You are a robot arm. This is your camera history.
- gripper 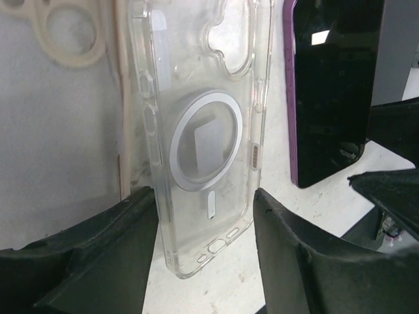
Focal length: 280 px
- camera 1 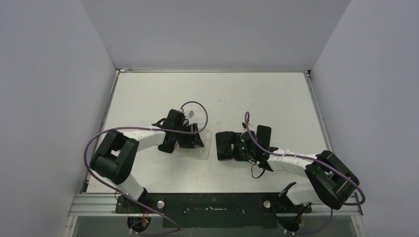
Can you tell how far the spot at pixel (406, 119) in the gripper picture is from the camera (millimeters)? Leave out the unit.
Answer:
222
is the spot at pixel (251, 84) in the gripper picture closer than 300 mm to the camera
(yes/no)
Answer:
Yes.
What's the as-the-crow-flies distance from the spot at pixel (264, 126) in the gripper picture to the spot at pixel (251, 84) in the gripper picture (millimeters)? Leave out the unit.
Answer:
32
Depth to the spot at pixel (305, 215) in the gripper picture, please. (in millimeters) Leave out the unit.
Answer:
271
